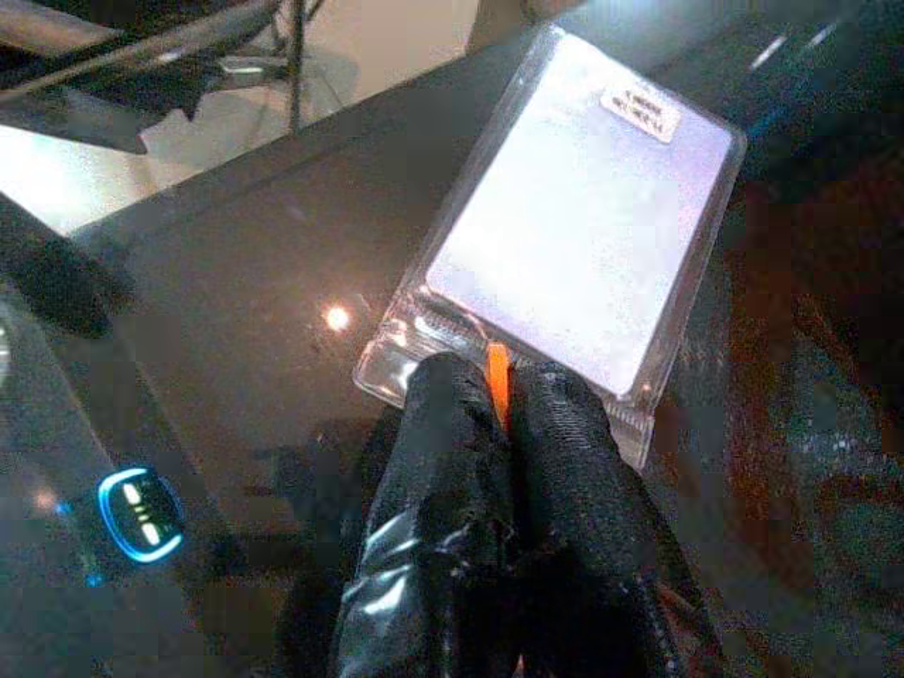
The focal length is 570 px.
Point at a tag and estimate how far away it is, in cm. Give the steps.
Location: (632, 102)
Opposite edges: (611, 87), (676, 128)
Apparent span = √((676 - 611)² + (128 - 87)²) = 77 px
Physical span ≈ 2.2 cm
Distance from the camera = focal length × physical span / apparent span = 570 × 2.2 / 77 = 16.3 cm
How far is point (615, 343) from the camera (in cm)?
13.5
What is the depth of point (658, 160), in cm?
15.4
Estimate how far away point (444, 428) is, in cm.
6.9
